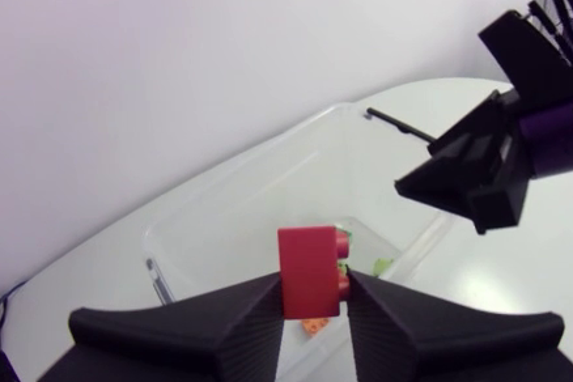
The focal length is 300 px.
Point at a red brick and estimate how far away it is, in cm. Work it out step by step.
Pixel: (309, 272)
Edge pixels: (312, 227), (316, 320)
Span in the image = sqrt((316 - 312)^2 + (320 - 227)^2) = 93 px
True span ≈ 3.3 cm
Distance = focal length * true span / span in the image = 300 * 3.3 / 93 = 10.6 cm
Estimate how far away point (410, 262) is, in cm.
20.1
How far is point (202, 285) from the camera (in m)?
0.307
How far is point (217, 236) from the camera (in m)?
0.298
